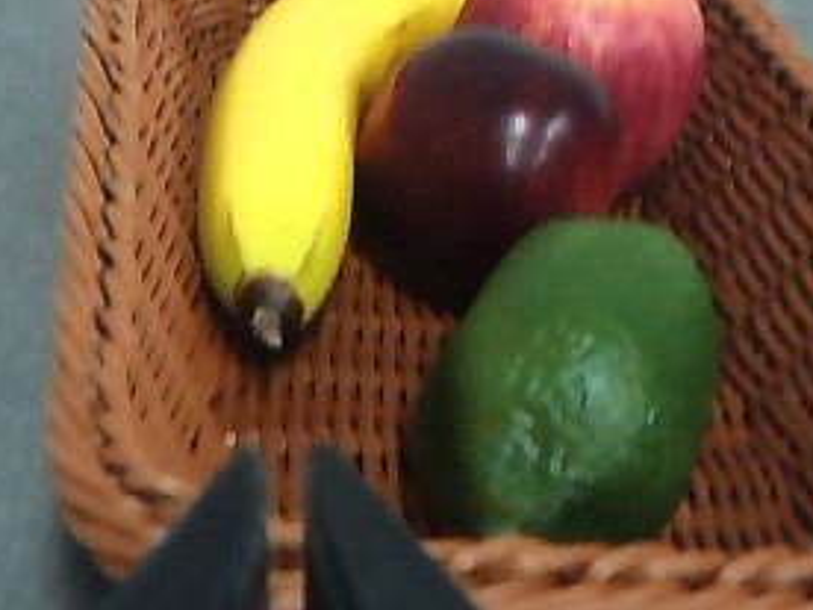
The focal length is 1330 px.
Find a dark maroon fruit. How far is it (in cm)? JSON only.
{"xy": [478, 137], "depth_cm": 30.7}
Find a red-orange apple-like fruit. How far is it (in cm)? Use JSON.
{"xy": [596, 27], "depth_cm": 34.3}
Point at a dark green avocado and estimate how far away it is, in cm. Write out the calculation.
Pixel: (575, 387)
Edges: (436, 358), (710, 404)
Size in the image = √((710 − 436)² + (404 − 358)²) = 278 px
Actual size ≈ 5.1 cm
Depth = focal length × actual size / size in the image = 1330 × 5.1 / 278 = 24.4 cm
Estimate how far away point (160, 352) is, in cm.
25.5
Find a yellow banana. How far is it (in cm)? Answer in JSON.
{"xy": [310, 122], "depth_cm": 32.0}
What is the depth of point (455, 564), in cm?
19.4
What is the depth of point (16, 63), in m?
0.42
